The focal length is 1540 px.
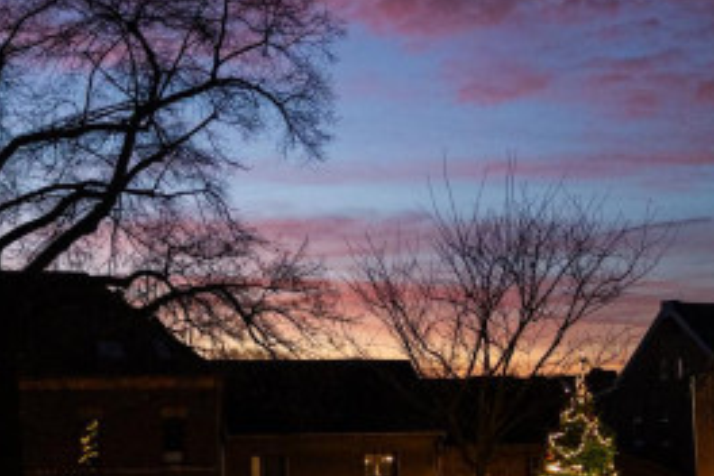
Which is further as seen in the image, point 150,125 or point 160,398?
point 160,398

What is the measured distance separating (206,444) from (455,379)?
2937 cm

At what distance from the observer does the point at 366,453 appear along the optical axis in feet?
185

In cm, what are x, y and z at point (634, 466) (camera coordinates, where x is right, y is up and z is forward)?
(1041, -857, 5903)

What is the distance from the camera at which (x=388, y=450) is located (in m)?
56.7

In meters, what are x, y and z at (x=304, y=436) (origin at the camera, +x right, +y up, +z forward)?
(-1.90, -7.08, 55.51)

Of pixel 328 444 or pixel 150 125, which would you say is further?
pixel 328 444

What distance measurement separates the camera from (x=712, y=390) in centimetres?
5723

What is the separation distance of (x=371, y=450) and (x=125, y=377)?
10.1m

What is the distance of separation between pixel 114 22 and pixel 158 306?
17.1 ft

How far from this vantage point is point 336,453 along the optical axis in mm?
56094

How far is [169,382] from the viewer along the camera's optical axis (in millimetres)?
52053

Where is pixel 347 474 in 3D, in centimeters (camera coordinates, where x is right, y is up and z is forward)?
(-36, -852, 5622)

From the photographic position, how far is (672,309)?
62915 mm

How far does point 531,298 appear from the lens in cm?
2417

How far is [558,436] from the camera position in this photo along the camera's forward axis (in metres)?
45.4

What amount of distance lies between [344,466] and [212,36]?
1198 inches

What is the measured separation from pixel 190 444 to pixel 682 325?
2128 centimetres

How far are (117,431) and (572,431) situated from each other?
15024mm

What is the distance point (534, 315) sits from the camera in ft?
79.1
